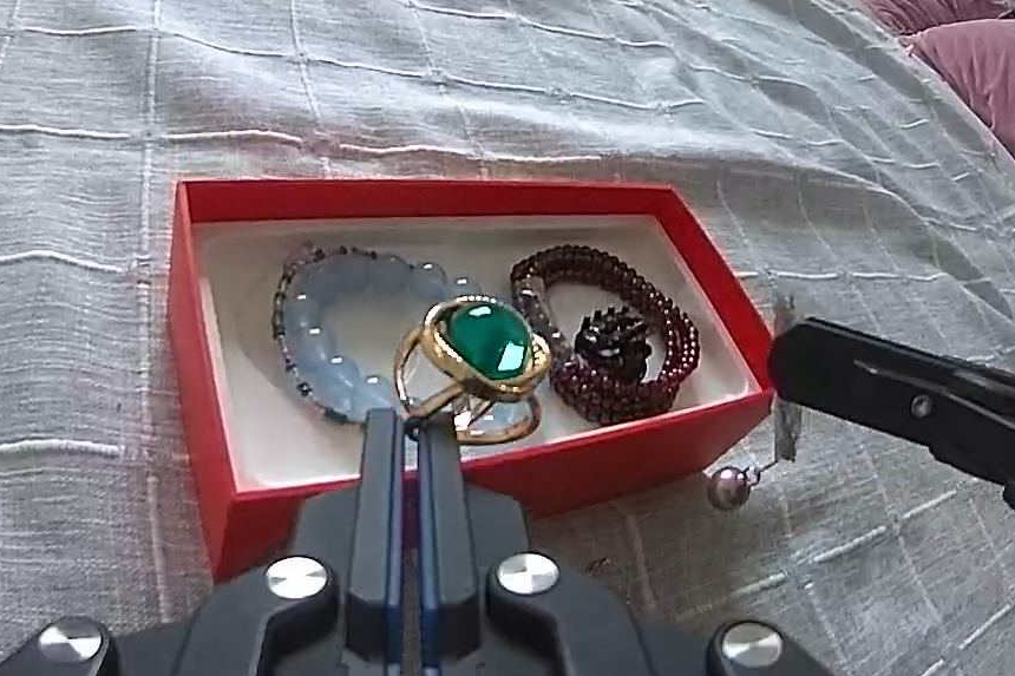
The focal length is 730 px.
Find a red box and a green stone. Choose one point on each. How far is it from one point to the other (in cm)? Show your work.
Red box: pixel (591, 465), depth ≈ 18.2 cm
Green stone: pixel (486, 332), depth ≈ 13.7 cm
Difference in the image plane ≈ 5.3 cm
Depth difference = 18.2 - 13.7 = 4.5 cm
Total distance = sqrt(difference in the image plane^2 + depth difference^2) = sqrt(5.3^2 + 4.5^2) = 7.0 cm
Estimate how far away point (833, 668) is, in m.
0.192
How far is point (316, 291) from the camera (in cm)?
19.5
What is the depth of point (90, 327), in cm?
21.0
